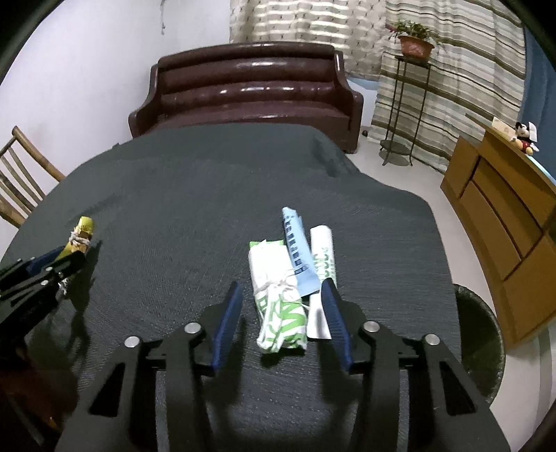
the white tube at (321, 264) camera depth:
16 centimeters
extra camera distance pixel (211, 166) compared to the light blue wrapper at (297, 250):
12 centimeters
